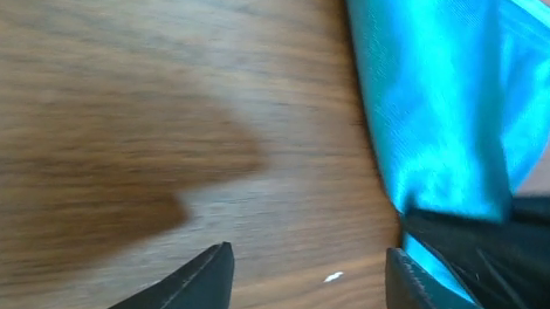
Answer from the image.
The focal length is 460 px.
is the gripper right of the cloth @ (469, 64)
No.

